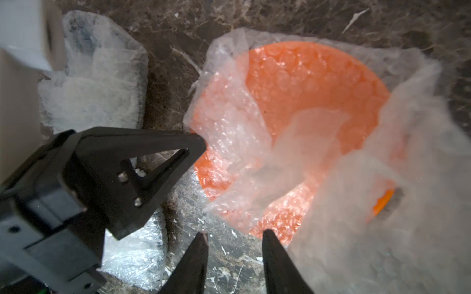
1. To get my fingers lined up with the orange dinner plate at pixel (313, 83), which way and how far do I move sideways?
right by 5 cm
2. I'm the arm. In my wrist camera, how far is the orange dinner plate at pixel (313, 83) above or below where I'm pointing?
up by 7 cm
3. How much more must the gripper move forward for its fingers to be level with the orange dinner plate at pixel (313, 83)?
5 cm
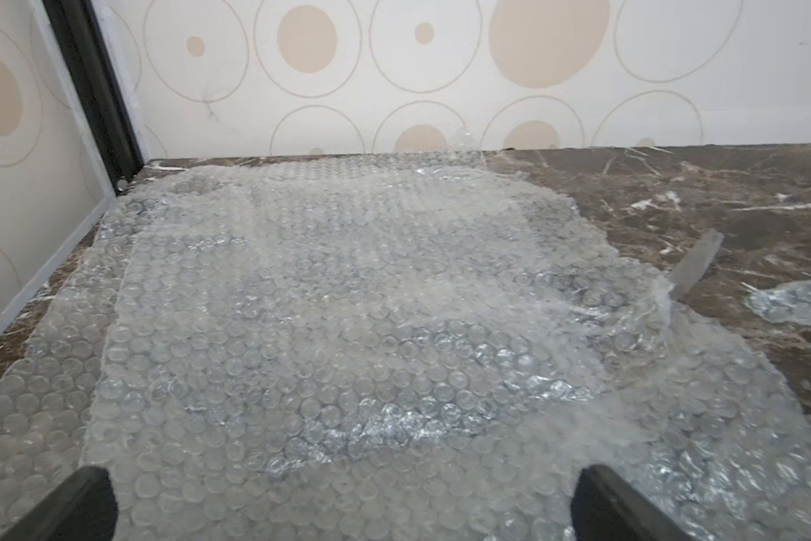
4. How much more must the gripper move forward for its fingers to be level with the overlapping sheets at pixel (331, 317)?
17 cm
